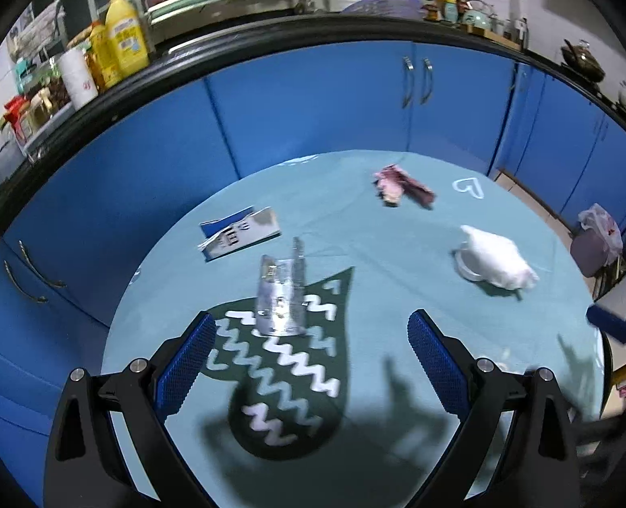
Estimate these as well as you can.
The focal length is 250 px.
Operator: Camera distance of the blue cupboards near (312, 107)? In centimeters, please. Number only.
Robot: 31.9
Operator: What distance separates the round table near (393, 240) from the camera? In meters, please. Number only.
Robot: 0.230
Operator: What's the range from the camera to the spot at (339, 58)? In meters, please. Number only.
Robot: 0.279
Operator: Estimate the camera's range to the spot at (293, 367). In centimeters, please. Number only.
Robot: 17.1
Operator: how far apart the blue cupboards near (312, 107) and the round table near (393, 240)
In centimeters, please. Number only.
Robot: 23.3
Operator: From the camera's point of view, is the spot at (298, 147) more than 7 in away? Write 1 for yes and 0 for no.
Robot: 1
